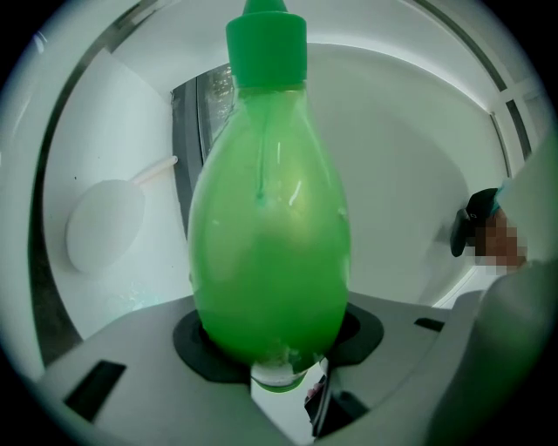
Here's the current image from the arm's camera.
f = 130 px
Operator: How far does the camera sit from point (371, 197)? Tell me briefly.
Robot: Somewhere near 18.3 centimeters.
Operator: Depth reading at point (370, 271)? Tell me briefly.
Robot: I'd say 19.6 centimeters.
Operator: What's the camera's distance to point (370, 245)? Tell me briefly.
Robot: Somewhere near 19.1 centimeters.
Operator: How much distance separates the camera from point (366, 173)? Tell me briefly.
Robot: Estimated at 18.1 centimeters.
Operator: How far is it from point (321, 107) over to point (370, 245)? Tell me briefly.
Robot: Approximately 26.1 centimeters.
